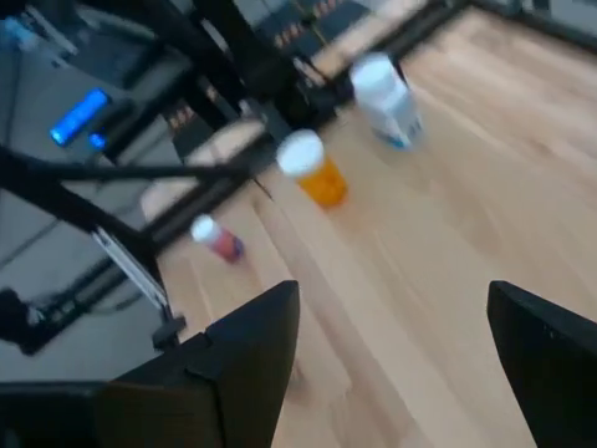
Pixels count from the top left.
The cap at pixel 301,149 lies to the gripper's left.
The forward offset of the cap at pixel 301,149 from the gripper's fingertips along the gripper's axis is 27.6 cm.
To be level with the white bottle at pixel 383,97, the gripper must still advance 28.6 cm.
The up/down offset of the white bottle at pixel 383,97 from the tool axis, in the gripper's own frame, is 3.7 cm up.
